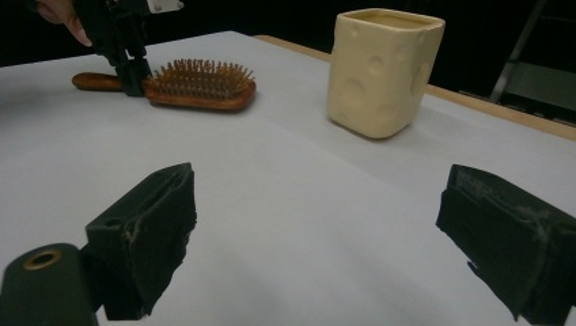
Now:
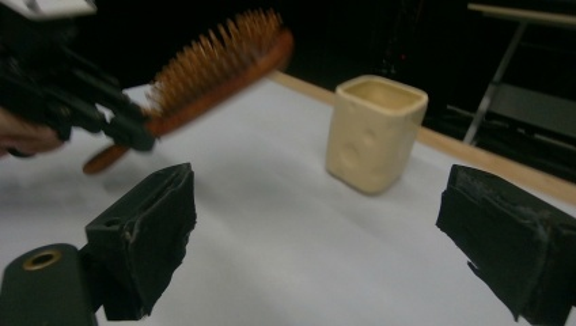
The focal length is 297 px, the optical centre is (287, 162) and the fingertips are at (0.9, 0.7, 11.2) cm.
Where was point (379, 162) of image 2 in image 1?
[387, 96]
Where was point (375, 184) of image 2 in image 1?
[383, 125]
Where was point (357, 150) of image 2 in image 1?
[362, 83]
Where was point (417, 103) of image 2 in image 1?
[433, 26]
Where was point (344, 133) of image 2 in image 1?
[346, 68]
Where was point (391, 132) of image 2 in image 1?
[402, 55]
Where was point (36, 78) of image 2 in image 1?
out of view
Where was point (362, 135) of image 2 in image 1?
[366, 64]
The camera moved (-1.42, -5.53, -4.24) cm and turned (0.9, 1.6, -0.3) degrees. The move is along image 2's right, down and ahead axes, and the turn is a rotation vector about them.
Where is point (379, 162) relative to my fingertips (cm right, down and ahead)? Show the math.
Match in image 1: (387, 96)
Lens distortion: small
Without the rotation = (387, 96) rotated by (-0.9, -1.6, 0.3) degrees = (378, 102)
Disparity in y = 102 − 162 = -60 px
Pixels from centre = 102 − 162 = -60 px
Depth = (focal length × move down − pixels from centre × move ahead) / disparity = (297 × (-5.53) − (-60) × (-4.24)) / (-60) = (-1642.41 − 254.4) / (-60) = -1896.81 / (-60) = 31.6 cm
Right of the camera = (x − centre x) × depth / focal length = (379 − 287) × 31.6 / 297 = 9.8 cm
Down from the camera = (y − centre y) × depth / focal length = (162 − 162) × 31.6 / 297 = 0.0 cm
From the fingertips = (right, down, depth) − fingertips = (9.8, 0.0, 31.6) − (0.9, 0.7, 11.2) = (8.9, -0.7, 20.4) cm
Between the fingers? no
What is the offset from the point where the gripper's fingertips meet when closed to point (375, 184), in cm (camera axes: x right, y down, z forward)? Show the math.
Match in image 1: (383, 125)
Lens distortion: small
Without the rotation = (383, 125) rotated by (-0.9, -1.6, 0.3) degrees = (374, 131)
Disparity in y = 131 − 184 = -53 px
Pixels from centre = 131 − 162 = -31 px
Depth = (focal length × move down − pixels from centre × move ahead) / disparity = (297 × (-5.53) − (-31) × (-4.24)) / (-53) = (-1642.41 − 131.44) / (-53) = -1773.85 / (-53) = 33.5 cm
Right of the camera = (x − centre x) × depth / focal length = (375 − 287) × 33.5 / 297 = 9.9 cm
Down from the camera = (y − centre y) × depth / focal length = (184 − 162) × 33.5 / 297 = 2.5 cm
From the fingertips = (right, down, depth) − fingertips = (9.9, 2.5, 33.5) − (0.9, 0.7, 11.2) = (9.0, 1.8, 22.3) cm
Between the fingers? no
